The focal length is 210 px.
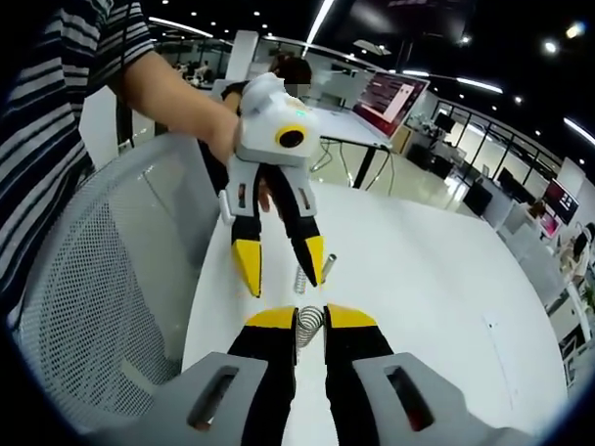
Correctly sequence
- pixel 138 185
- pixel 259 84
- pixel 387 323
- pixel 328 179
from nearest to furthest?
pixel 259 84, pixel 138 185, pixel 387 323, pixel 328 179

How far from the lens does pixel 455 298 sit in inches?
13.05

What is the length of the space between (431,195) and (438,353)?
3.498 m

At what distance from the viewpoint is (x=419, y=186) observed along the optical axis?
315.5 cm

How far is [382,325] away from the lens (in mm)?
269

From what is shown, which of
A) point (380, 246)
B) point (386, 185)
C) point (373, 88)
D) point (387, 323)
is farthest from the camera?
point (386, 185)

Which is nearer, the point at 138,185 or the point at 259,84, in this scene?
the point at 259,84

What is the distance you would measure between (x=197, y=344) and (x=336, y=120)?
2.282 feet

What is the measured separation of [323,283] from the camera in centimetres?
31.5

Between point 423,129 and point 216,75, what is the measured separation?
5.356 meters

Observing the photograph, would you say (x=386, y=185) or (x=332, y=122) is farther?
(x=386, y=185)

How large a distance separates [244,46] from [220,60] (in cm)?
71.5

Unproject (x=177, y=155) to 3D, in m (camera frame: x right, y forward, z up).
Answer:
(-0.189, 0.274, 0.105)

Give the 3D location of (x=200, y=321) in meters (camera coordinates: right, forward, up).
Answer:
(-0.123, 0.220, -0.124)

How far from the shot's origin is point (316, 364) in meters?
0.211

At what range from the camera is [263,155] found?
0.602ft

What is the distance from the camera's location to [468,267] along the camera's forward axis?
42.9cm

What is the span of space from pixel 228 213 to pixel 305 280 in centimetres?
18.3

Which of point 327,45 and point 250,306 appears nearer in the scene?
point 250,306

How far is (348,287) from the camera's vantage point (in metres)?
0.318

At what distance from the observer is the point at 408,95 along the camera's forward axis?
0.468 metres

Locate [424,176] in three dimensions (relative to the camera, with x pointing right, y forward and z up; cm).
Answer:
(267.4, 372.9, 97.2)

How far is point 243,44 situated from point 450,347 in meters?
6.022
